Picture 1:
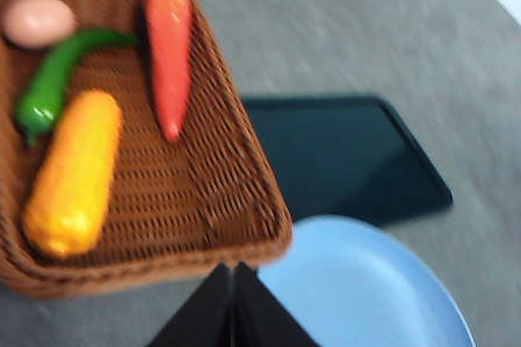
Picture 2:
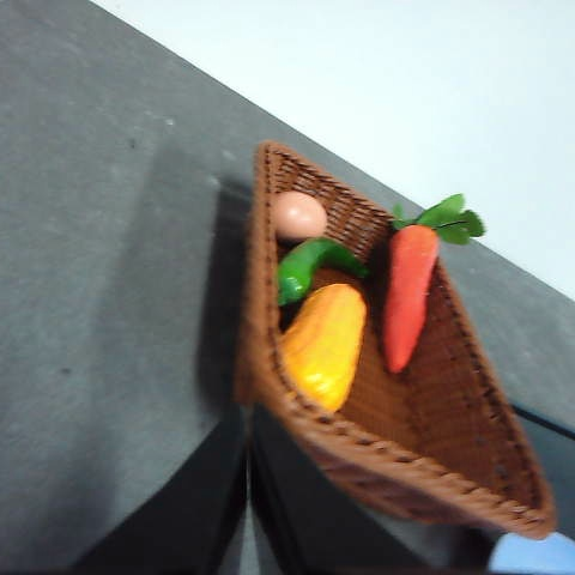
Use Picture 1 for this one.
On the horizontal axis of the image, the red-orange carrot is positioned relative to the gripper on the left.
